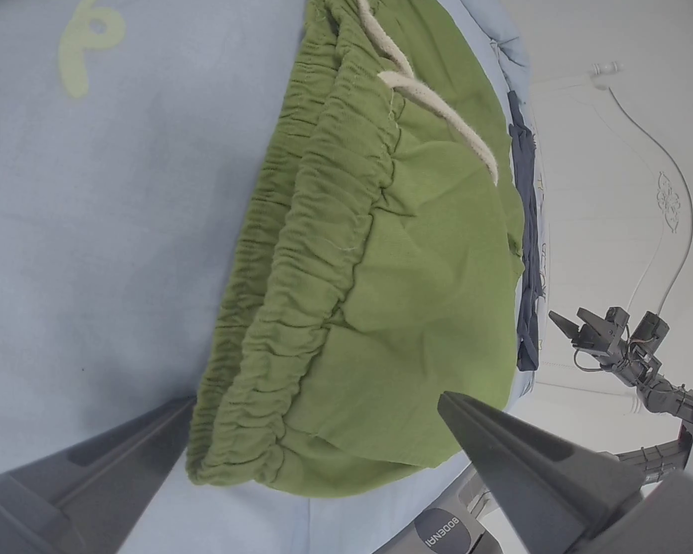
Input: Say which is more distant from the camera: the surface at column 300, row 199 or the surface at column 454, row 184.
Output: the surface at column 454, row 184
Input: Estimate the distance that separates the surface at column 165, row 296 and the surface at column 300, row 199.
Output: 5.2 centimeters
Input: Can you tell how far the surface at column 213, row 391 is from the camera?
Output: 7.3 centimeters
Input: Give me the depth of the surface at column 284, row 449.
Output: 8.2 centimeters
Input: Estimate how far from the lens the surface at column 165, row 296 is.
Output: 6.7 centimeters
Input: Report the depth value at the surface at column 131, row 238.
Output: 5.9 centimeters
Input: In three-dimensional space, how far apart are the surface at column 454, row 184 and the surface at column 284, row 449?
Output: 13.4 centimeters
